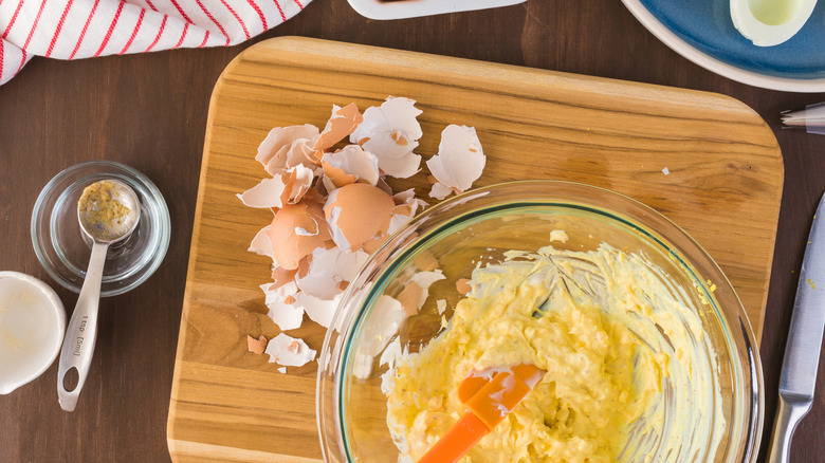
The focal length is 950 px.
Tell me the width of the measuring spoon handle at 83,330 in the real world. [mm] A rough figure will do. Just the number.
14
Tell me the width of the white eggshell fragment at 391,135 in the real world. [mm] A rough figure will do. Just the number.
33
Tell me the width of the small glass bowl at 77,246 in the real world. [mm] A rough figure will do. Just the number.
70
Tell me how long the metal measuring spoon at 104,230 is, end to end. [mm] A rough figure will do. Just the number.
117
